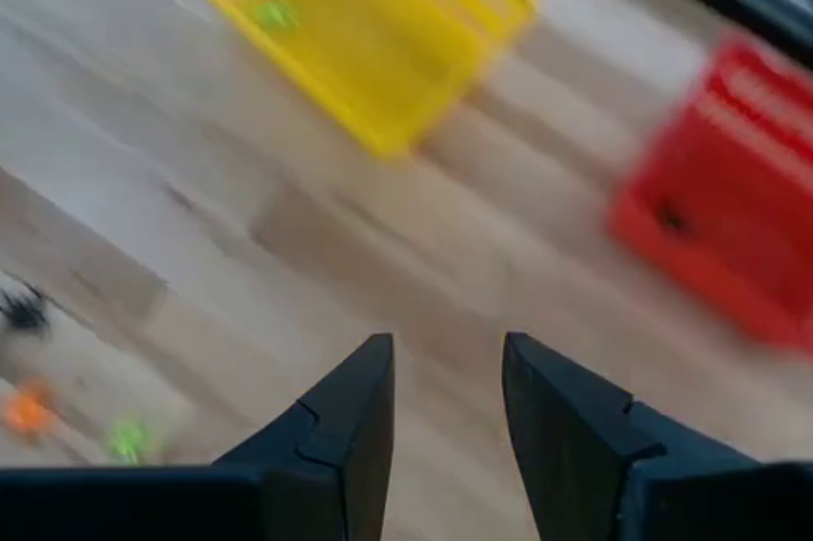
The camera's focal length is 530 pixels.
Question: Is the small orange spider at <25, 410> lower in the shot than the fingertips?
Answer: Yes.

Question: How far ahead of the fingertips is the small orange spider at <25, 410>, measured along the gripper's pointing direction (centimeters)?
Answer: Around 13.1 centimeters forward.

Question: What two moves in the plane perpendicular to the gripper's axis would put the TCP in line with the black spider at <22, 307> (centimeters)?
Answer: Move the gripper 21.5 centimeters to the left and 6.4 centimeters down.

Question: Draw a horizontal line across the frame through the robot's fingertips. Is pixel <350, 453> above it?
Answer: No.

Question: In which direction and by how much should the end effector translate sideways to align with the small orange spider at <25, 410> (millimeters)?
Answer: Something like 208 millimeters to the left.

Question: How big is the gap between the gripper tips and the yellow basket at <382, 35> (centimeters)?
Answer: 25.5 centimeters.

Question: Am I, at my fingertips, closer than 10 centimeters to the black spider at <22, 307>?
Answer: no

